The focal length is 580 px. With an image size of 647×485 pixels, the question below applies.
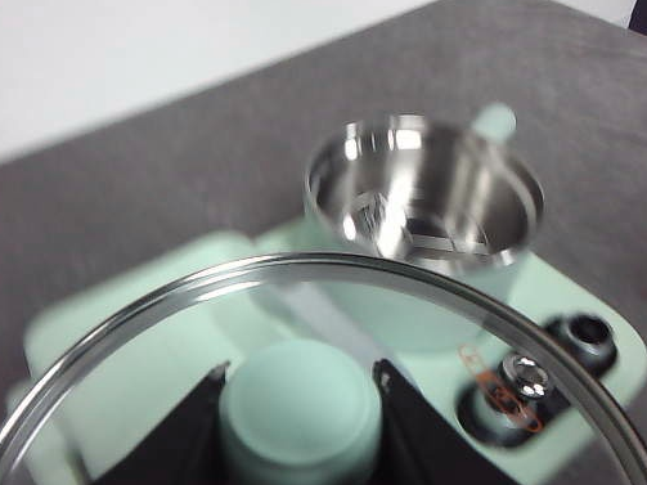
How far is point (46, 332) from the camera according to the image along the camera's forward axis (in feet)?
1.17

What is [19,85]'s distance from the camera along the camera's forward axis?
587 millimetres

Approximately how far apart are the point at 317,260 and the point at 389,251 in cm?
23.4

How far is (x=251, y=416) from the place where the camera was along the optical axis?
95 mm

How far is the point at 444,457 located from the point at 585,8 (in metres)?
1.41

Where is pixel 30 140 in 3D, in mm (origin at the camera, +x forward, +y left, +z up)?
(629, 320, 111)

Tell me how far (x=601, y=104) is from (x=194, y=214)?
516mm

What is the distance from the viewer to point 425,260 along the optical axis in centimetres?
34.4

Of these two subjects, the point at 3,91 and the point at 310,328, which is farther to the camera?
the point at 3,91

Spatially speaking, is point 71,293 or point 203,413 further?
point 71,293

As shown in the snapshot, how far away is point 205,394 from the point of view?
104 millimetres

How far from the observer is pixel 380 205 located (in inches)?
17.51

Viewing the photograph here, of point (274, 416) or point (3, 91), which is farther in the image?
point (3, 91)

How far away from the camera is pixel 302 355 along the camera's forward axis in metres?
0.11

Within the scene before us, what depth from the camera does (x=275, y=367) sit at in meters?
0.10

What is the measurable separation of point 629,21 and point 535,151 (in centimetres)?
104.0

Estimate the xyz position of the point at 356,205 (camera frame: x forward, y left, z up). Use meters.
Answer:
(0.435, -0.025, 0.028)

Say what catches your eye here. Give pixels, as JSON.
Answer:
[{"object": "glass lid", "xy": [265, 273]}]
